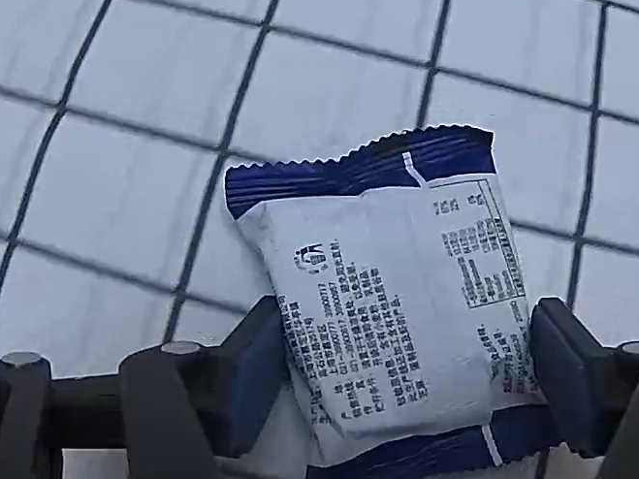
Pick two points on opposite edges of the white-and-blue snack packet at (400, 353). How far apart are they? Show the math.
Physical size ≈ 7.3 cm
Endpoints: (354, 152), (429, 474)
Size in pixels = sqrt((429 - 354)^2 + (474 - 152)^2) = 331 px
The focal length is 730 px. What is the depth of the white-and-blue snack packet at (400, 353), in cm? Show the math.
Distance = focal length * physical size / size in pixels = 730 * 7.3 / 331 = 16.1 cm
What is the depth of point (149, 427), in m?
0.079
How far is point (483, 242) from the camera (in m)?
0.157
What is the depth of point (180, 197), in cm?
17.8
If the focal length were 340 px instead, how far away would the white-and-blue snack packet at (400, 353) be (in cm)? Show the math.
Distance = focal length * physical size / size in pixels = 340 * 7.3 / 331 = 7.5 cm
